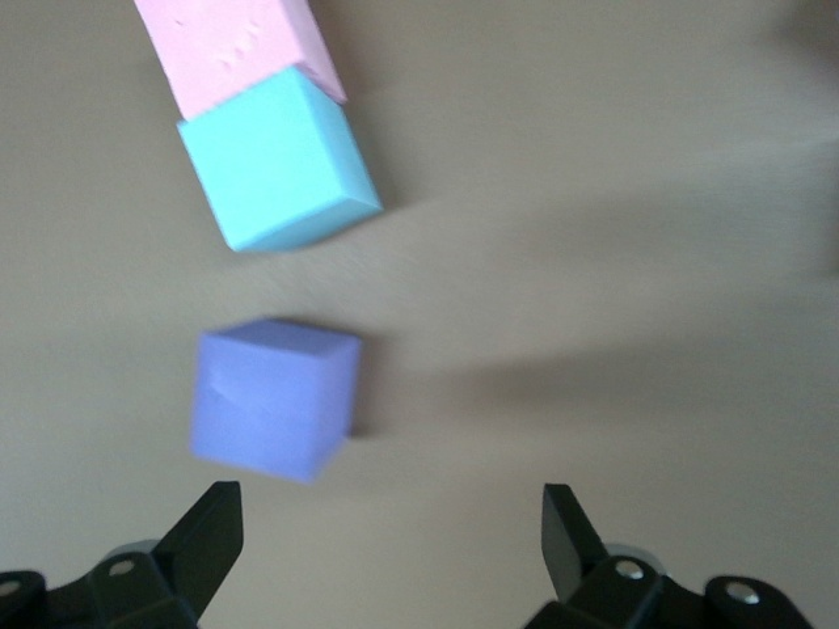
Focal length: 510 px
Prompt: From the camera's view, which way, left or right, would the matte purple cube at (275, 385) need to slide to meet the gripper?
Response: right

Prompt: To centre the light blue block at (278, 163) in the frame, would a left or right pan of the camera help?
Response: left

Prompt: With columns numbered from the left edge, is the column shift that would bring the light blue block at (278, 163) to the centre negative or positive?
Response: positive

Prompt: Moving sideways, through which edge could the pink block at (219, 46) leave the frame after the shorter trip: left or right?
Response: left

